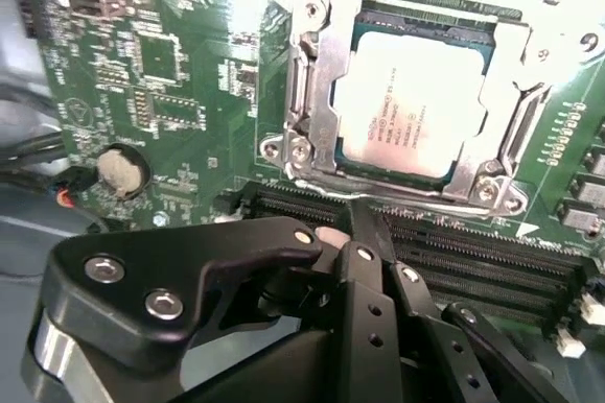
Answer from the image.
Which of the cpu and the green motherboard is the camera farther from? The green motherboard
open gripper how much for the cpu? 2 in
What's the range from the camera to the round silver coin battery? 7 in
